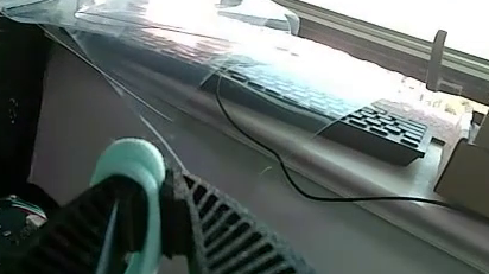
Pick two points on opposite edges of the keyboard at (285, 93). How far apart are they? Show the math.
True size ≈ 33.9 cm
Endpoints: (123, 36), (427, 144)
Apparent size = √((427 − 123)² + (144 − 36)²) = 323 px
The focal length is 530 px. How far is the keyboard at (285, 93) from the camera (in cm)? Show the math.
Depth = focal length × true size / apparent size = 530 × 33.9 / 323 = 55.6 cm
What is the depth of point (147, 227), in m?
0.131
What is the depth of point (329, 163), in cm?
47.3
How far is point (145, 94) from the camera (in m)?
0.576
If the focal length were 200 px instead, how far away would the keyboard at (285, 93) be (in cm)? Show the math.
Depth = focal length × true size / apparent size = 200 × 33.9 / 323 = 21.0 cm
